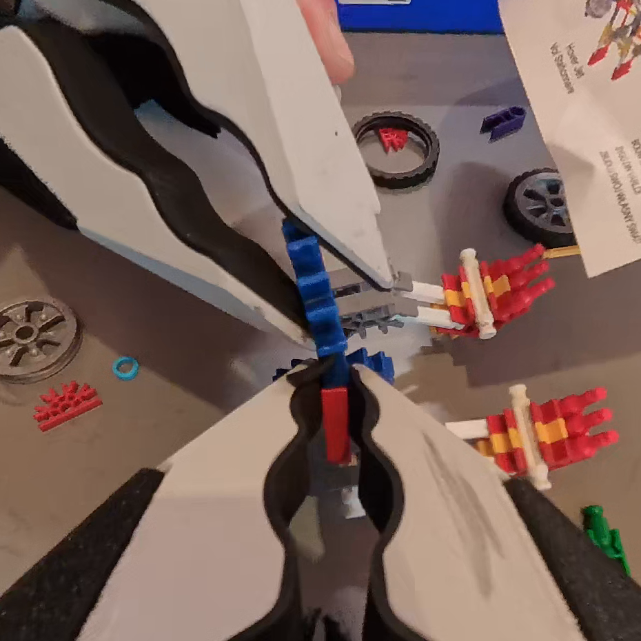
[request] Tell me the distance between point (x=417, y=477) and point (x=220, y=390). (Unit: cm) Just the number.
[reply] 13.3
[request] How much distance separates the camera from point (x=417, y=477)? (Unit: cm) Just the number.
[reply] 9.0
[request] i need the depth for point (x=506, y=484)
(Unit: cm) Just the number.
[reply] 8.8
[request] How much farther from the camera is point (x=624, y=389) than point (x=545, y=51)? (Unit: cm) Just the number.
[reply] 3.0
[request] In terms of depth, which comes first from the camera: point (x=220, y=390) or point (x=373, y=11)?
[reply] point (x=220, y=390)
